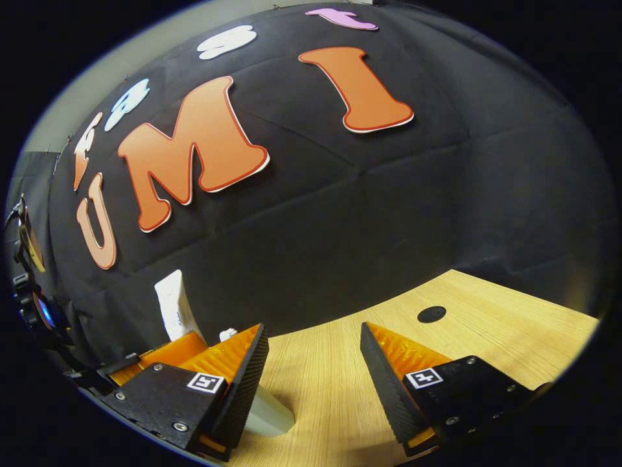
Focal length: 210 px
### For this image, is the camera closer to the spot at (441, 261) or not, when compared with the spot at (218, 100)?
no

### Say which is more distant from the camera: the spot at (347, 357) or the spot at (348, 176). Use a full sentence.
Comparing the spot at (347, 357) with the spot at (348, 176), the object at greater depth is the spot at (348, 176).

### Does the spot at (466, 147) lie beyond 9.3 inches of the camera?
yes

### What's the z-distance of the spot at (385, 291) from the camera, in inches? Use a full sentence.
In camera coordinates, the spot at (385, 291) has a depth of 16.5 inches.

### If I'm looking through this camera, how far away is the spot at (244, 322), in inches? Use a full sentence.
The camera's distance to the spot at (244, 322) comes out to 17.3 inches.

### How far is it from the spot at (466, 147) over to the spot at (441, 261), in inches? Use a full sentence.
The vector from the spot at (466, 147) to the spot at (441, 261) has a length of 12.1 inches.

